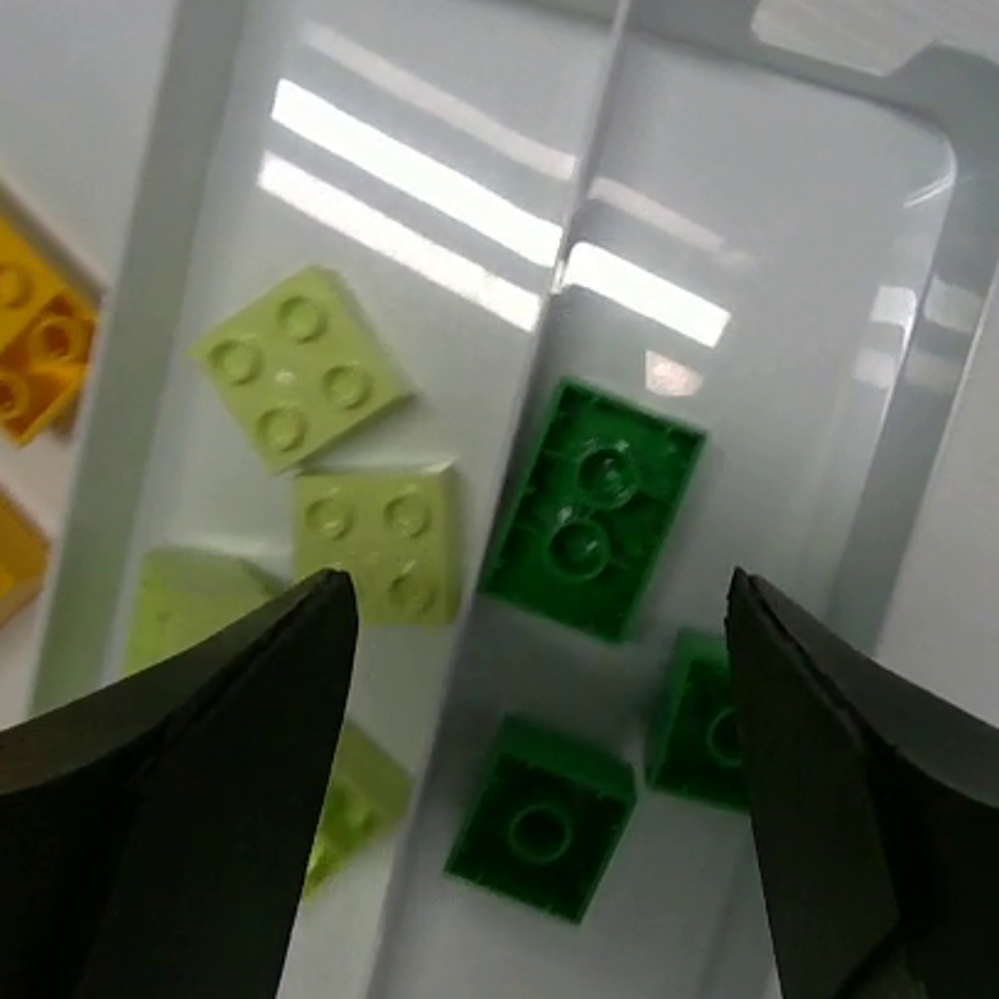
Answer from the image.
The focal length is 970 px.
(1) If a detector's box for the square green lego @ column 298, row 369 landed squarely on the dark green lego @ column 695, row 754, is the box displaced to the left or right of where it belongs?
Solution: Right.
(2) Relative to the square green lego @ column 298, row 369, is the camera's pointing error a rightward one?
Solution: Yes.
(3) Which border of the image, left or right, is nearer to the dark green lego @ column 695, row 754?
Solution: Right.
